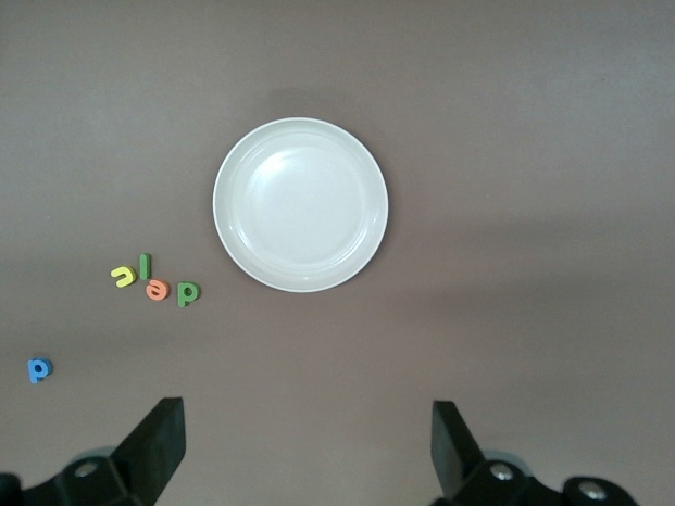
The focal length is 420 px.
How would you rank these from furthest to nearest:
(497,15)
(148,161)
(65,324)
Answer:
(65,324) > (148,161) > (497,15)

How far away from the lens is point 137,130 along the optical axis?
0.486 m

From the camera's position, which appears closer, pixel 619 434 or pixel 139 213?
pixel 139 213

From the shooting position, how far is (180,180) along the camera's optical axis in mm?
497

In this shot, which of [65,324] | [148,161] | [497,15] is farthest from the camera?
[65,324]

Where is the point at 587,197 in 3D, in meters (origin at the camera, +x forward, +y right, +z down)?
(0.490, 0.294, -0.066)

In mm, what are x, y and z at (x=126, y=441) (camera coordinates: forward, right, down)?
(118, -60, 54)

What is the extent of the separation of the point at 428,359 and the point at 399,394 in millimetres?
62

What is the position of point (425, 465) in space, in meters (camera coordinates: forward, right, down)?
(0.572, 0.121, 0.293)

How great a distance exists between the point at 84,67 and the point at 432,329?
510 mm

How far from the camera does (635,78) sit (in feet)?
1.514

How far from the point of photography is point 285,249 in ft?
1.668

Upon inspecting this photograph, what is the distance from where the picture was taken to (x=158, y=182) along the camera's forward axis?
1.635 ft

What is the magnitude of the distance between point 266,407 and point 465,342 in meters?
0.276

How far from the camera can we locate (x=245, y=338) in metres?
0.540

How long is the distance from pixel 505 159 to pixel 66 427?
2.212 ft

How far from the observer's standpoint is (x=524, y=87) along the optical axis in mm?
466

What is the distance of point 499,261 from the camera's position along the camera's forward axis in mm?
509

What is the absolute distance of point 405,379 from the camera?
1.791 feet

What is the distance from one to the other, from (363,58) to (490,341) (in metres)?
0.374

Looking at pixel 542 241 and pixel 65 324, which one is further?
pixel 65 324

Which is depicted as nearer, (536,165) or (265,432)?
(536,165)

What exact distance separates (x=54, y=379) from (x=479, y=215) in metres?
0.592
